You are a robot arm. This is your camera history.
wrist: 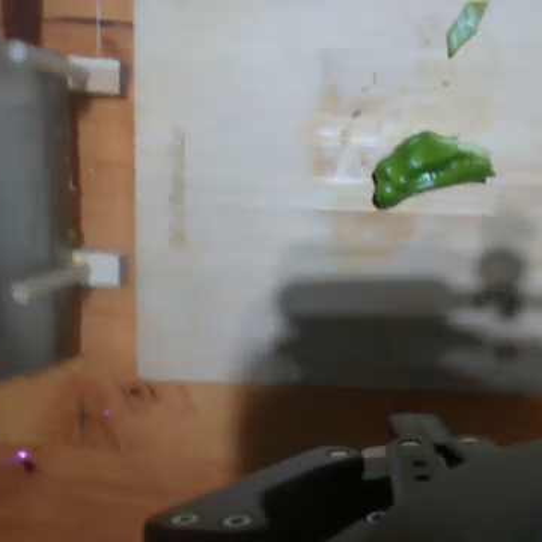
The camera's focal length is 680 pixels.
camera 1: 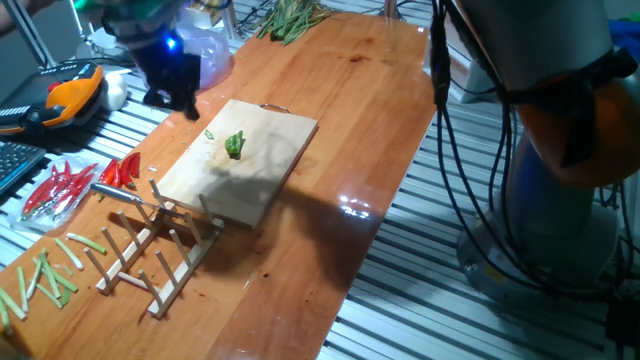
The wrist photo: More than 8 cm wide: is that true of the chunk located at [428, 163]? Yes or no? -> no
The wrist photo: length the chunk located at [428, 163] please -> 6.4 cm
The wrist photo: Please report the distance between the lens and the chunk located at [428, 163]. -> 39.0 cm
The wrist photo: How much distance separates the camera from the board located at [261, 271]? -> 42.4 cm
